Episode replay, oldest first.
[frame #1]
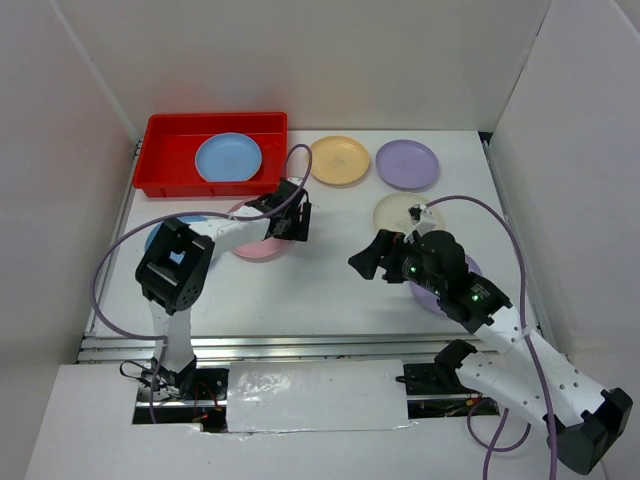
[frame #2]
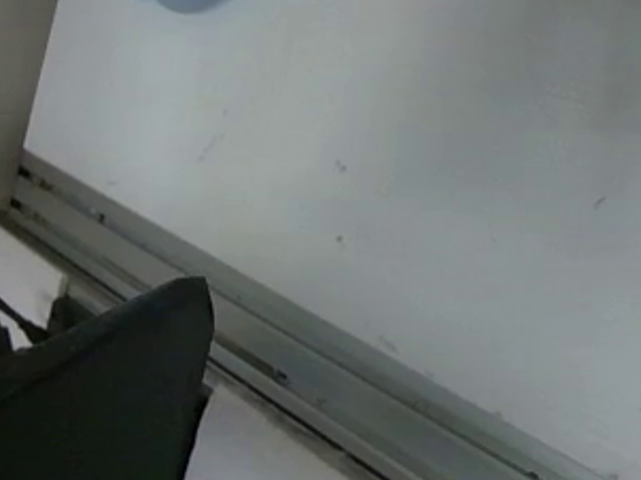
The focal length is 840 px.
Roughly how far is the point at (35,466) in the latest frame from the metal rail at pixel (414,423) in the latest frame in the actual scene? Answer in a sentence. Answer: Between the point at (35,466) in the latest frame and the metal rail at pixel (414,423) in the latest frame, the distance is 338 millimetres.
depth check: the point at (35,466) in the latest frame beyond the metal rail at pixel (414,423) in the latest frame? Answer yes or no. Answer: no
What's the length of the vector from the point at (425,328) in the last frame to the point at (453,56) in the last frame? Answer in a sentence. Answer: The segment joining the point at (425,328) in the last frame and the point at (453,56) in the last frame has a length of 136 millimetres.
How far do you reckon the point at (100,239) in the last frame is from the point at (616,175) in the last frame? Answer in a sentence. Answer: The segment joining the point at (100,239) in the last frame and the point at (616,175) in the last frame has a length of 442 millimetres.
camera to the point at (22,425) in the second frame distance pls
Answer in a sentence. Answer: Judging by eye, the point at (22,425) in the second frame is 98 millimetres from the camera.
